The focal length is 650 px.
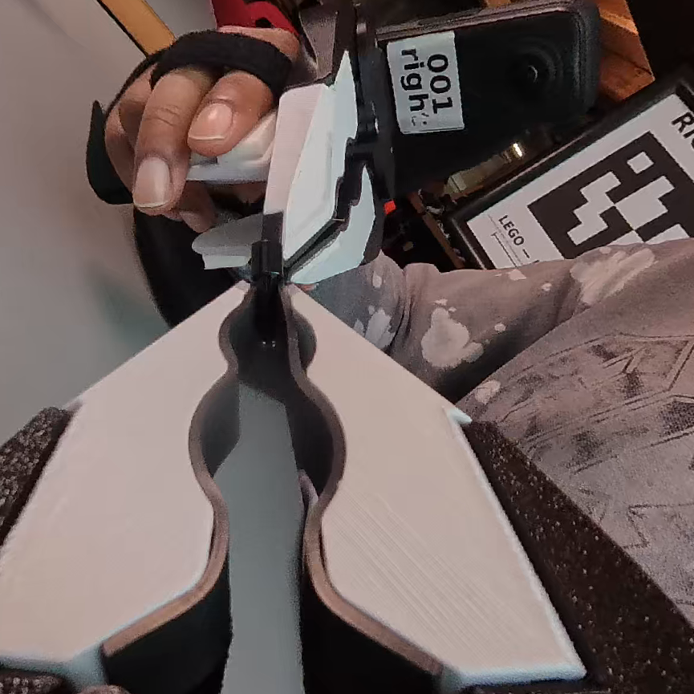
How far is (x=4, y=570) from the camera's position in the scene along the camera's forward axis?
2.66 inches

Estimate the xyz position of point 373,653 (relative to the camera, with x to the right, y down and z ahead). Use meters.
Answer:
(0.002, 0.032, 0.068)

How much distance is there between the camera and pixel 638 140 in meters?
0.79

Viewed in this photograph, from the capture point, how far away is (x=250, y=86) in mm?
214

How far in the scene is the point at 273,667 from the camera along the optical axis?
24.9 cm

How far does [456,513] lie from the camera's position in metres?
0.08

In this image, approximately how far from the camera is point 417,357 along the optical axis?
46.0 centimetres

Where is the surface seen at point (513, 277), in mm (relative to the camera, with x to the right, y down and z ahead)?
(111, -47, 467)

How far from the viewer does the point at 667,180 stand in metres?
0.77

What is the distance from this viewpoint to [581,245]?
78.6 cm

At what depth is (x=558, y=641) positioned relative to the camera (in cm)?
6.9

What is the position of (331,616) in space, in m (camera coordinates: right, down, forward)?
(-0.002, 0.029, 0.070)
